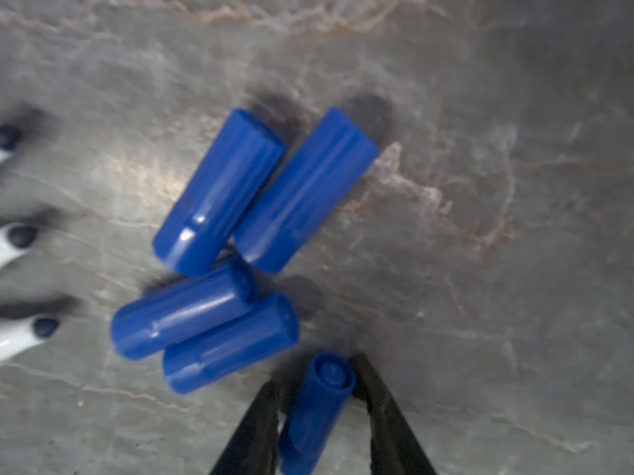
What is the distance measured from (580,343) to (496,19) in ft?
0.270

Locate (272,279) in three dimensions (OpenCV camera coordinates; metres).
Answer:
(-0.012, 0.010, 0.084)

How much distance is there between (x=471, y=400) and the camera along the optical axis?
0.096 metres

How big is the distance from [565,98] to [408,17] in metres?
0.037

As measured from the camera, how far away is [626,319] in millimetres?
83

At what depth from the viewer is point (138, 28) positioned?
0.063 metres

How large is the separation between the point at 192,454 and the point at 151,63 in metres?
0.115

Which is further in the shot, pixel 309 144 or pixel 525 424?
pixel 525 424

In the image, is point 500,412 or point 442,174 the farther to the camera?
point 500,412

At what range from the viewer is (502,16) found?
58mm

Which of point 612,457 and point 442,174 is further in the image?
point 612,457

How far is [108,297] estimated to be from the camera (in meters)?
0.089

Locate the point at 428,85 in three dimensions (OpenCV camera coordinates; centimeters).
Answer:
(2.4, -3.0, 6.4)

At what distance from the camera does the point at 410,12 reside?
0.059m

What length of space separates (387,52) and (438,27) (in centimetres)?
1.1

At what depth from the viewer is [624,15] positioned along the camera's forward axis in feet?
0.188

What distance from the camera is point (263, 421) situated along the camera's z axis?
0.079 metres
